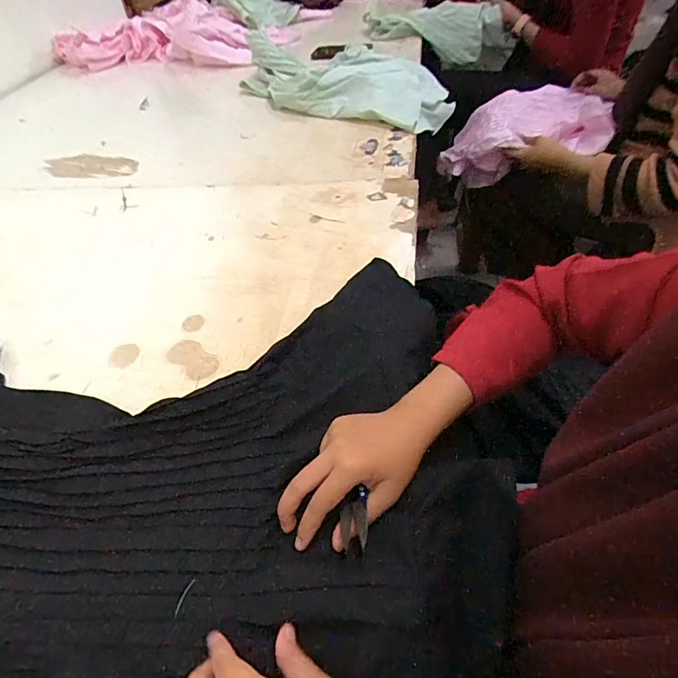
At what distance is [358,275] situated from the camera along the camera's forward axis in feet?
1.687

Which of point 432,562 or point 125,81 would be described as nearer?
point 432,562

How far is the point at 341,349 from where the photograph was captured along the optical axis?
1.467 feet

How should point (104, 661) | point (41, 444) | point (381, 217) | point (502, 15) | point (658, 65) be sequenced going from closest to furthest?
point (104, 661) < point (41, 444) < point (381, 217) < point (658, 65) < point (502, 15)

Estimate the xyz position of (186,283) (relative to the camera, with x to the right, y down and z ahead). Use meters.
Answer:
(-0.206, -0.074, 0.581)

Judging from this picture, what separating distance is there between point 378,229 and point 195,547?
458 millimetres

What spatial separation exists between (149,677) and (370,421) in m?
0.227

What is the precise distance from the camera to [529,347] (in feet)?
1.237

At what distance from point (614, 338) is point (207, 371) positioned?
0.382m

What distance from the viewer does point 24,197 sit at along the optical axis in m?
0.768

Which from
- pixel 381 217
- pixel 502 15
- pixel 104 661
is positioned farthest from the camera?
pixel 502 15

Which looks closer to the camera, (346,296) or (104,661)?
(104,661)

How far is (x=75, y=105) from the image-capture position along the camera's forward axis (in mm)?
1029

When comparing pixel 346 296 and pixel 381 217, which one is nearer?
pixel 346 296

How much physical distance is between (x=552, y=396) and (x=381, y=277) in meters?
0.241

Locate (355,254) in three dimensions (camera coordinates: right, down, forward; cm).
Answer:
(2.2, -11.4, 58.1)

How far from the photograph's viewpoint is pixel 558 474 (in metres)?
0.325

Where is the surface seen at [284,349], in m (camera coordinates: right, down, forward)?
(-0.056, 0.010, 0.444)

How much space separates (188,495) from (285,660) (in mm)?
145

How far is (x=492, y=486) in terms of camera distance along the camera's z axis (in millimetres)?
337

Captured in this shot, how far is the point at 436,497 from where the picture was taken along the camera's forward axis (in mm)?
341

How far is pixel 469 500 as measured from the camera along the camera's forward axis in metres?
0.335

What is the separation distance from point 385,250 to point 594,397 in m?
0.322
